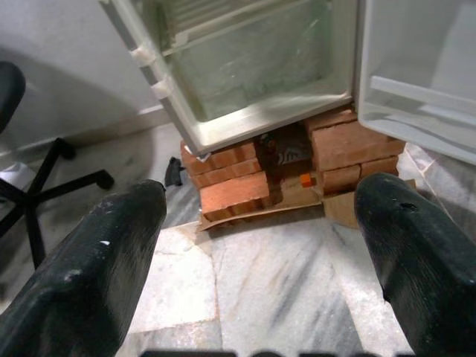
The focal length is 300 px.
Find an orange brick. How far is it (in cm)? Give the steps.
Pixel: (385, 165)
Endpoints: (361, 168), (396, 164)
Size in pixels = √((396 − 361)² + (168 − 164)²) = 35 px
Real size ≈ 9.3 cm
Depth = focal length × real size ÷ size in pixels = 300 × 9.3 ÷ 35 = 79.7 cm
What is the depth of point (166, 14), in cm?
70.9
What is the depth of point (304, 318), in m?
0.73
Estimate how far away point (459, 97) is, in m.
0.53
